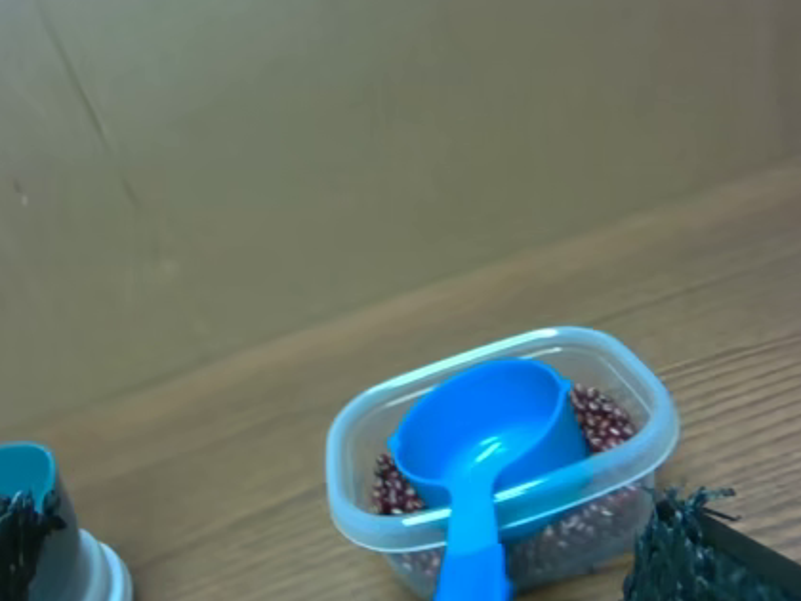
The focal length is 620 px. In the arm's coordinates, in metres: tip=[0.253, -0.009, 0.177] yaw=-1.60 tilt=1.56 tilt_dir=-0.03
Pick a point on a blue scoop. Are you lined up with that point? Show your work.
Blue scoop: at (487, 434)
Going straight down, the gripper lands: below the picture
Gap right in the picture ≈ 0.026 m
Gap up in the picture ≈ 0.203 m
Picture right, in the arm's axes = (cos(yaw), sin(yaw)) = (cos(-1.60), sin(-1.60)) = (-0.029, -1.000)
Picture up, in the arm's axes = (-sin(yaw), cos(yaw)) = (1.000, -0.029)
Move = gap right × picture right + gap up × picture up = 0.026 × (-0.029, -1.000) + 0.203 × (1.000, -0.029) = (0.202, -0.032) m
New position = tip + move = (0.253, -0.009) + (0.202, -0.032) = (0.455, -0.041) m
Length of the move = √(0.202² + (-0.032)²) = 0.205 m
Lined up (within 0.02 m)? 0.205 ≥ 0.02, so no
